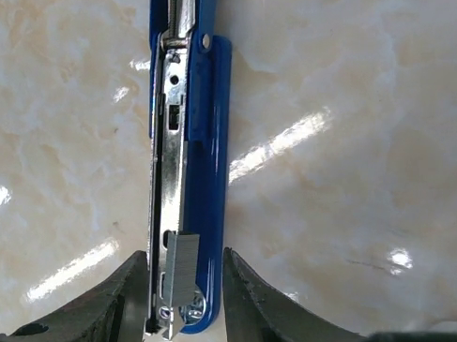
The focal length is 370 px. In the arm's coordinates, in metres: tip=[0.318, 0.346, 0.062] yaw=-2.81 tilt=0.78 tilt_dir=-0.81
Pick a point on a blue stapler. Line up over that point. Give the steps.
Blue stapler: pixel (190, 88)
Where the gripper would land: (215, 236)
Offset right in the image ≈ -0.004 m
Offset up in the image ≈ 0.068 m
Image right, in the arm's axes = (cos(yaw), sin(yaw)) = (cos(-2.81), sin(-2.81)) = (-0.946, -0.326)
Image up, in the arm's axes = (-sin(yaw), cos(yaw)) = (0.326, -0.946)
Move = offset right × image right + offset up × image up = -0.004 × (-0.946, -0.326) + 0.068 × (0.326, -0.946) = (0.026, -0.063) m
Target = tip + move = (0.318, 0.346) + (0.026, -0.063) = (0.344, 0.283) m
Length of the move = √(0.026² + (-0.063)²) = 0.068 m
Lined up already (within 0.02 m)? 0.068 ≥ 0.02, so no
